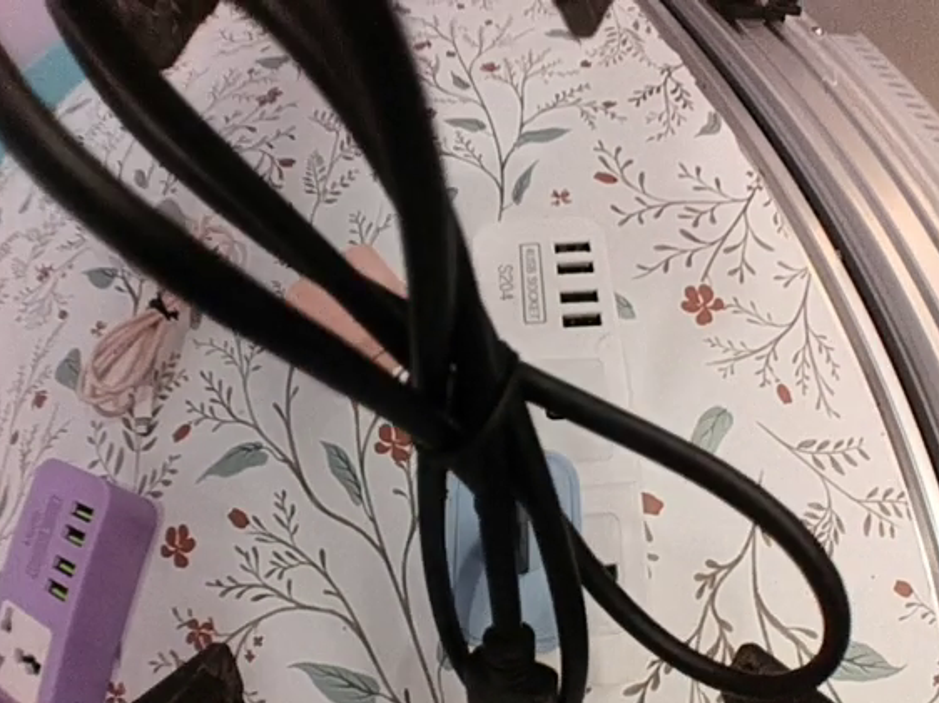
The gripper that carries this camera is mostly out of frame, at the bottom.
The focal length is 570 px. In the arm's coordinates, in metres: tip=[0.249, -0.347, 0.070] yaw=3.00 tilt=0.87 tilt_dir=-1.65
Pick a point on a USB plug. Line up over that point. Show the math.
USB plug: pixel (510, 685)
Where the gripper would land: (482, 687)
Offset right in the image ≈ 0.005 m
Offset up in the image ≈ 0.001 m
Image right, in the arm's axes = (cos(yaw), sin(yaw)) = (cos(3.00), sin(3.00)) = (-0.990, 0.141)
Image up, in the arm's axes = (-sin(yaw), cos(yaw)) = (-0.141, -0.990)
Move = offset right * image right + offset up * image up = 0.005 * (-0.990, 0.141) + 0.001 * (-0.141, -0.990) = (-0.005, 0.000) m
New position = tip + move = (0.249, -0.347) + (-0.005, 0.000) = (0.244, -0.347) m
Length of the move = sqrt((-0.005)^2 + 0.000^2) = 0.005 m
Lined up already (within 0.02 m)? 0.005 < 0.02, so yes
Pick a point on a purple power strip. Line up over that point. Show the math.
Purple power strip: pixel (82, 533)
Where the gripper would land: (482, 687)
Offset right in the image ≈ -0.152 m
Offset up in the image ≈ 0.033 m
Image right, in the arm's axes = (cos(yaw), sin(yaw)) = (cos(3.00), sin(3.00)) = (-0.990, 0.141)
Image up, in the arm's axes = (-sin(yaw), cos(yaw)) = (-0.141, -0.990)
Move = offset right * image right + offset up * image up = -0.152 * (-0.990, 0.141) + 0.033 * (-0.141, -0.990) = (0.146, -0.054) m
New position = tip + move = (0.249, -0.347) + (0.146, -0.054) = (0.395, -0.401) m
Length of the move = sqrt(0.146^2 + (-0.054)^2) = 0.156 m
Lined up already (within 0.02 m)? 0.156 >= 0.02, so no
